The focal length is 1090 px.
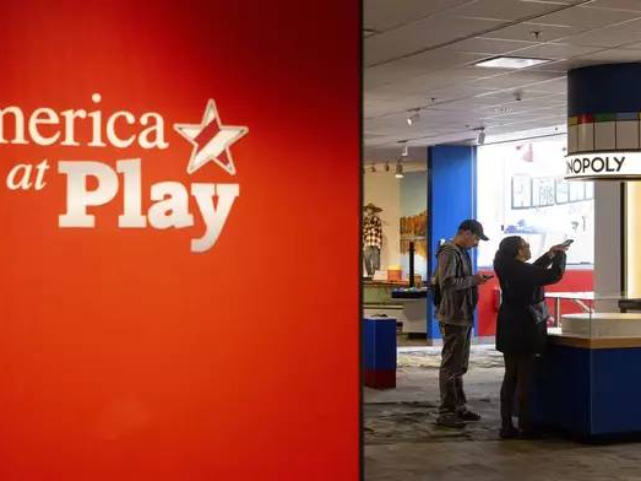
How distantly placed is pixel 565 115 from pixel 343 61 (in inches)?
348

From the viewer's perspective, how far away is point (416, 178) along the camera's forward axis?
20.8 meters

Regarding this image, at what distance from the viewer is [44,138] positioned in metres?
4.50

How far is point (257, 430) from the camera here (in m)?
4.91

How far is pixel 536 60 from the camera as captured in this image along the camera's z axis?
9.48 meters

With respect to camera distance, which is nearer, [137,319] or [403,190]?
[137,319]

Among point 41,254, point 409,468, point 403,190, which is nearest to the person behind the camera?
point 41,254

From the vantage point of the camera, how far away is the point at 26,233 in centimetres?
449

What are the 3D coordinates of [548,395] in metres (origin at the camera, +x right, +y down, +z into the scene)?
(1.73, 1.17, 8.30)

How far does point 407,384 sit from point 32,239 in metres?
7.48

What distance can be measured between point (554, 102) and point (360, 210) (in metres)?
7.60

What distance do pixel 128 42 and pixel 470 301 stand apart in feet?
15.1

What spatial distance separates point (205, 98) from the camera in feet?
15.5

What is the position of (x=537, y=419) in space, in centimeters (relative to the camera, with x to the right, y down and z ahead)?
(166, 137, 841)

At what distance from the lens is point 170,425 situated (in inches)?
187

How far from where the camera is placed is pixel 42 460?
456cm

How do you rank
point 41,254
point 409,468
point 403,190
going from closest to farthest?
1. point 41,254
2. point 409,468
3. point 403,190

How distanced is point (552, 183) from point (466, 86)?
24.9ft

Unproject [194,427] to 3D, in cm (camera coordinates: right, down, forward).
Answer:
(-56, 82, 480)

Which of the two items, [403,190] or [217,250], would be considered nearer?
[217,250]

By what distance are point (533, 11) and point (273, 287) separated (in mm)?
3640

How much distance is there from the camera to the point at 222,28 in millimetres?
4759

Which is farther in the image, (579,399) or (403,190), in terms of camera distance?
(403,190)
